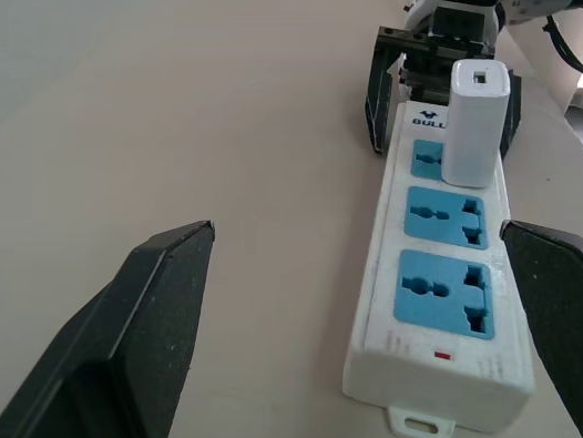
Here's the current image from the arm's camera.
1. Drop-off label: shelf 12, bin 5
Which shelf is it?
Shelf 12
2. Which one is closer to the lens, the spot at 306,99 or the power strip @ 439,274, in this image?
the power strip @ 439,274
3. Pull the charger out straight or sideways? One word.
Straight
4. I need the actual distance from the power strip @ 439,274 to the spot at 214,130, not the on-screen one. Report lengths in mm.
186 mm
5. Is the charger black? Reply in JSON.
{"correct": false, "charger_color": "white"}
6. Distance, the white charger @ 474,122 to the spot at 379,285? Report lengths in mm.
80 mm
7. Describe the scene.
A white power strip with blue socket panels lies on a plain, pale surface, with a white charger plugged in near its far end. Dark gripper fingers show at both sides of the view, and another black gripper is around the far end of the strip.
